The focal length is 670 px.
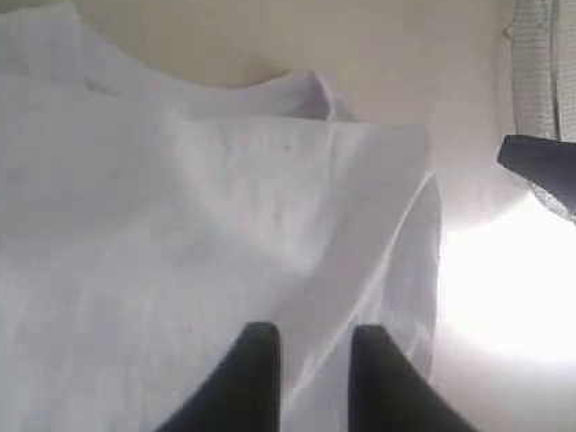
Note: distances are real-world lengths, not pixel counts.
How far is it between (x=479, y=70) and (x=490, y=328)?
0.801 feet

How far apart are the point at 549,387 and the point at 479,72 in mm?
383

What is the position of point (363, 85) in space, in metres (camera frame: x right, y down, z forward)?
(0.053, -0.091, 0.472)

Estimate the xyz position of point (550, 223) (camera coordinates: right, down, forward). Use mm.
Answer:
(303, 9, 766)

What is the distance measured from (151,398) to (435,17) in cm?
37.9

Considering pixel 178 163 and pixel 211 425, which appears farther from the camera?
pixel 178 163

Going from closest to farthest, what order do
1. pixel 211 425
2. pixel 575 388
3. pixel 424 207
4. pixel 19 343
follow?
1. pixel 211 425
2. pixel 19 343
3. pixel 424 207
4. pixel 575 388

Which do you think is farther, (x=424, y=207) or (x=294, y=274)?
(x=424, y=207)

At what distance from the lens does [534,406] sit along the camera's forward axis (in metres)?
0.732

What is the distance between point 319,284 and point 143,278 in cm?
12.9

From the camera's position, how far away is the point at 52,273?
29.2 centimetres

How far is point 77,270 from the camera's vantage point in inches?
11.81

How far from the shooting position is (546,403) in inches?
29.98

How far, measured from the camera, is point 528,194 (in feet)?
2.339

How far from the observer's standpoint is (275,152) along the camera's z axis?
389 mm

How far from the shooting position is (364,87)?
0.474m

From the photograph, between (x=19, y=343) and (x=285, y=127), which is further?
(x=285, y=127)

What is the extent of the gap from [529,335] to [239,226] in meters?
0.469

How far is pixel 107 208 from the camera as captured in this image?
0.306 m

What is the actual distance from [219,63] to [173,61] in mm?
31

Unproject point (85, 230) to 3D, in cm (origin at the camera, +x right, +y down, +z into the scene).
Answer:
(-8.7, 0.6, 30.0)

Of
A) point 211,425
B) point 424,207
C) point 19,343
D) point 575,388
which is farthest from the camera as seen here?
point 575,388

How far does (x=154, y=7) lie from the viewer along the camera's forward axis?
1.102 ft
